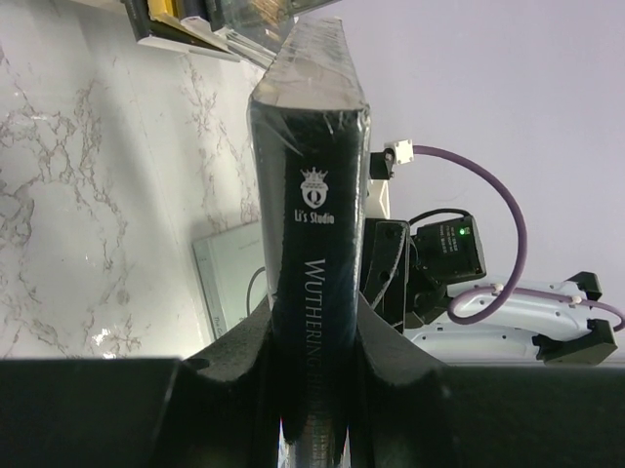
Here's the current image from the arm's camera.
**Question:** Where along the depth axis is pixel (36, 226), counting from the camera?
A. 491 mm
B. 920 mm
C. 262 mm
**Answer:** C

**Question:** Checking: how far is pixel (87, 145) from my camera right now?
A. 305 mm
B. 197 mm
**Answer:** A

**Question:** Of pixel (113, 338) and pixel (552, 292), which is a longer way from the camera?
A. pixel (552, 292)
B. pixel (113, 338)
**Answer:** A

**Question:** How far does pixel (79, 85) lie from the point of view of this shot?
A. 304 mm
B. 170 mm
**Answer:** A

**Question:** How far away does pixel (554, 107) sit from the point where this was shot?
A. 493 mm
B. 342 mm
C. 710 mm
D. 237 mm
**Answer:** C

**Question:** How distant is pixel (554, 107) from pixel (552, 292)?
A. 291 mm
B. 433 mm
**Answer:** B

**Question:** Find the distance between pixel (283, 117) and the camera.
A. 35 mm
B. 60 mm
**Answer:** B

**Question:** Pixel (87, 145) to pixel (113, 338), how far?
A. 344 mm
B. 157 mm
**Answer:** B

